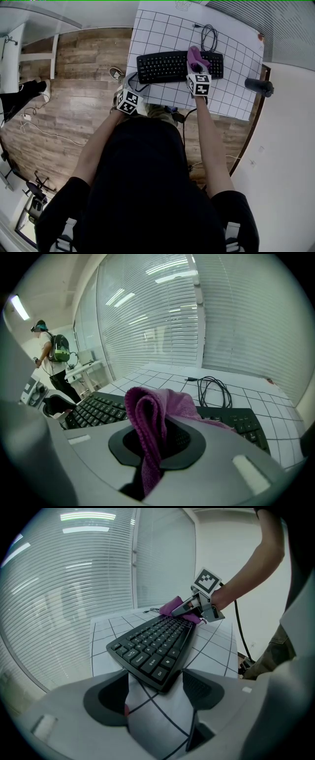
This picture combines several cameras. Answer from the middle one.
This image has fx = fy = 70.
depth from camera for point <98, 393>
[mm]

Point <98, 393> sits about 196 mm away.

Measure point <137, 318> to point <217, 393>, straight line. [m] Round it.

About 0.62 m apart.

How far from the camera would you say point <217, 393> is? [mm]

Around 178 mm.

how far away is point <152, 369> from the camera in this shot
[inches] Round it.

I'd say 16 in.

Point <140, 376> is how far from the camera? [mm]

Estimated at 337 mm.

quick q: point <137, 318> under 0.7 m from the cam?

Yes.

